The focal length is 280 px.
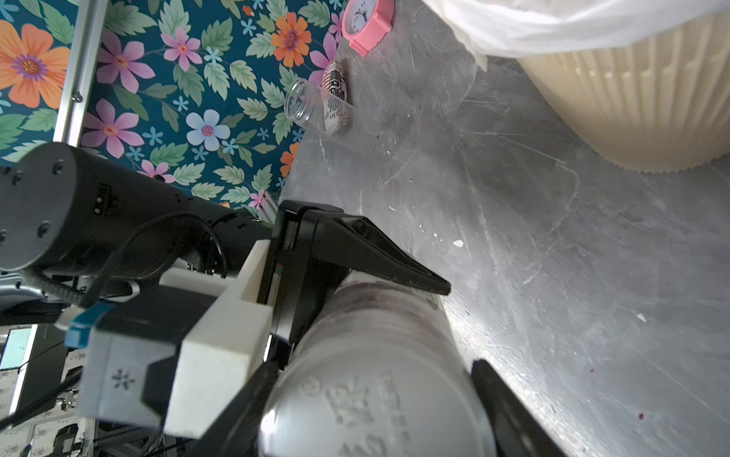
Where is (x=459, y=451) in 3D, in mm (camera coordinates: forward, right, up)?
(70, 23, -50)

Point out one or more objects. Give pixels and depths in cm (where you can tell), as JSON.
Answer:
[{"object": "labelled jar", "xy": [367, 332]}, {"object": "plain jar", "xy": [311, 107], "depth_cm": 35.7}]

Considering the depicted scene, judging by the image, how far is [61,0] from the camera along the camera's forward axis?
428mm

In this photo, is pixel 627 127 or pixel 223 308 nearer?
pixel 223 308

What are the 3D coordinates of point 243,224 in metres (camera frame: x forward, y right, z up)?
(0.213, -0.092, 0.004)

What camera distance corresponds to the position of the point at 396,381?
7.2 cm

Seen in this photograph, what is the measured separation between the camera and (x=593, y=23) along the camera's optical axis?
68 millimetres

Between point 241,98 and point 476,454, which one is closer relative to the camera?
point 476,454

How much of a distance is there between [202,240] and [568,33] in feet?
0.683

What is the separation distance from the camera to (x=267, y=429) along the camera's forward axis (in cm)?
7.3

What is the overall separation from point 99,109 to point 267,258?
61.1 cm

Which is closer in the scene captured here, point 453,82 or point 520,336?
point 520,336

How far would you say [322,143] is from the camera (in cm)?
62.2

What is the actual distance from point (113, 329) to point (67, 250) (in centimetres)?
7.1

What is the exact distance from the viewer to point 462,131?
38.2 cm

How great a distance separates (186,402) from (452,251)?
332mm

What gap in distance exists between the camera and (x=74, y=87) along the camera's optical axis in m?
0.465

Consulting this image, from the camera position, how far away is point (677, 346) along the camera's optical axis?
225mm
